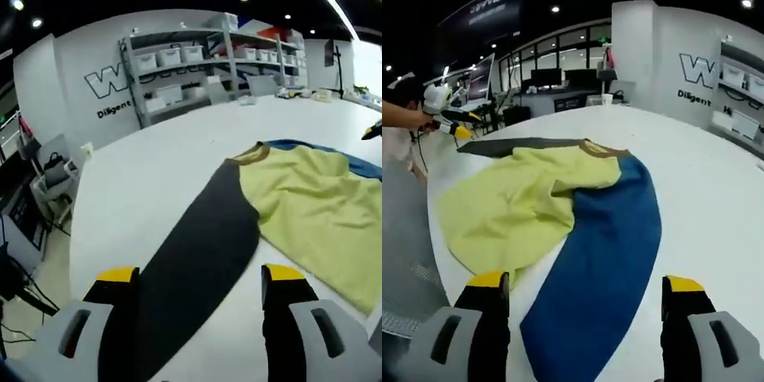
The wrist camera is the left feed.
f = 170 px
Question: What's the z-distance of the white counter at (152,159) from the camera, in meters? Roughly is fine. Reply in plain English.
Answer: From where the picture was taken, the white counter at (152,159) is about 0.53 m away.

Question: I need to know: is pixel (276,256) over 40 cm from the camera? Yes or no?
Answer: No.

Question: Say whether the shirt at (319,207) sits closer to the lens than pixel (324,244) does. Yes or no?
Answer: No.

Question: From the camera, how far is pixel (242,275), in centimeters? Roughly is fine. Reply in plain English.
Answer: In camera coordinates, pixel (242,275) has a depth of 18 cm.

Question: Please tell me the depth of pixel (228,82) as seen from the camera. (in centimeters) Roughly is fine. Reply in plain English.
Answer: From the viewpoint of this photo, pixel (228,82) is 256 cm away.

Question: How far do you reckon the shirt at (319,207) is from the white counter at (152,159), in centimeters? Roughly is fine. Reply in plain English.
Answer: Measured point to point, the shirt at (319,207) and the white counter at (152,159) are 47 cm apart.

